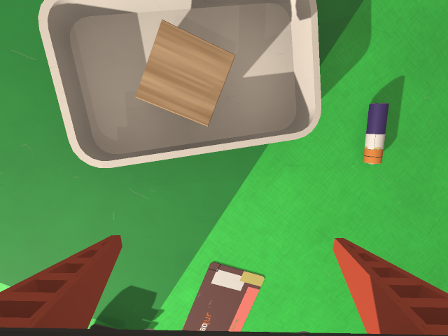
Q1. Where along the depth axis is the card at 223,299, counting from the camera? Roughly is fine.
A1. 23 cm

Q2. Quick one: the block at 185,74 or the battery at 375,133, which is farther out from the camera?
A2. the battery

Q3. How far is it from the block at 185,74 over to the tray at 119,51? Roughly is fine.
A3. 7 cm

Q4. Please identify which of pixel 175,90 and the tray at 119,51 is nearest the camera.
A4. pixel 175,90

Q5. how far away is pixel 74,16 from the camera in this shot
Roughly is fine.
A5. 16 cm

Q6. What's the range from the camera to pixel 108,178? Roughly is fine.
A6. 19 cm

